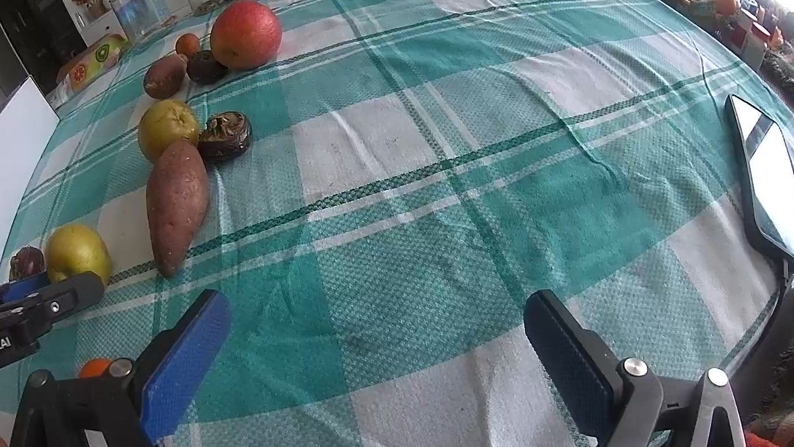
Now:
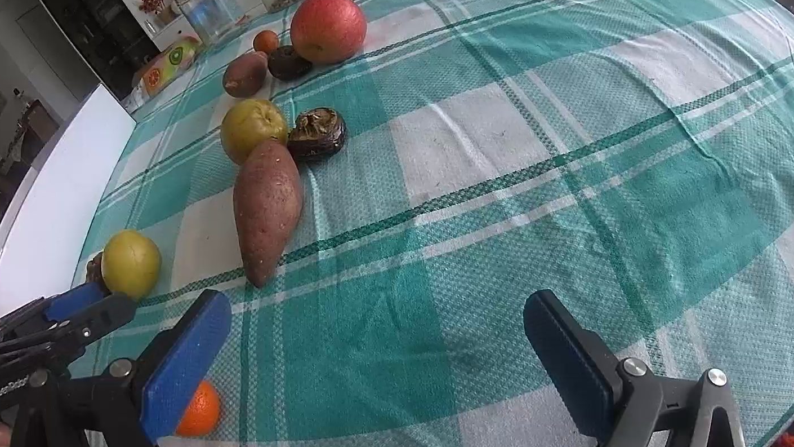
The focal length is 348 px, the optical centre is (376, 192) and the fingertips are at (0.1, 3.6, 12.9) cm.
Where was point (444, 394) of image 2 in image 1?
[335, 374]
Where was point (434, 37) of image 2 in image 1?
[343, 48]
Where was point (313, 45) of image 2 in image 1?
[230, 51]
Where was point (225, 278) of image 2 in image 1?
[138, 271]
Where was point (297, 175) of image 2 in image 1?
[204, 174]
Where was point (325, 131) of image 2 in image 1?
[232, 133]
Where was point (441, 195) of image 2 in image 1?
[333, 194]
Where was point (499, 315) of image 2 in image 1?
[383, 301]
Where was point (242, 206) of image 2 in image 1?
[154, 201]
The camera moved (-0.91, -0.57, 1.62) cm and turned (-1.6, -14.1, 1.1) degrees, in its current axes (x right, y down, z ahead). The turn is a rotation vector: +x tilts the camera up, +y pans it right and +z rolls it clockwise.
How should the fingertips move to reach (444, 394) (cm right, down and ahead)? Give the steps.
Same point in image 1: (335, 374)
Lens distortion: too large to triangulate
Depth ≈ 11.4 cm
Right of the camera ≈ 2.6 cm
Down from the camera ≈ 7.7 cm
From the fingertips = (right, down, depth) - fingertips = (2.6, 7.7, 11.4) - (0.1, 3.6, 12.9) = (2.5, 4.1, -1.5) cm
Between the fingers? no
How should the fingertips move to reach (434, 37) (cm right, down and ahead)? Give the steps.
Same point in image 1: (343, 48)
Lens distortion: small
With the camera's turn undone = (343, 48) rotated by (1.6, 14.1, -1.1) degrees = (426, 35)
Parallax in x = 426 - 434 = -8 px, too small to triangulate
Depth ≈ 26.9 cm
Right of the camera ≈ 4.9 cm
Down from the camera ≈ -13.0 cm
From the fingertips = (right, down, depth) - fingertips = (4.9, -13.0, 26.9) - (0.1, 3.6, 12.9) = (4.8, -16.6, 14.0) cm
Between the fingers? no
